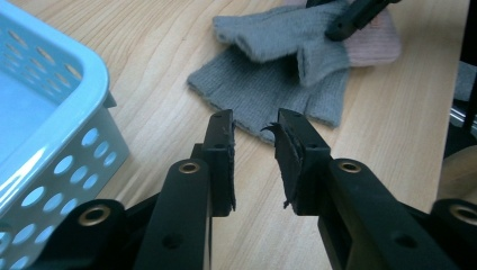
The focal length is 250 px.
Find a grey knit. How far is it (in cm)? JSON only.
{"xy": [253, 87], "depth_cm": 19.0}
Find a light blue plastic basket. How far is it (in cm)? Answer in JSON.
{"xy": [66, 160], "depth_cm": 9.9}
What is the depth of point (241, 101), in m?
0.183
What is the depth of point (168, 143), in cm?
16.6
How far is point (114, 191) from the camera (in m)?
0.148
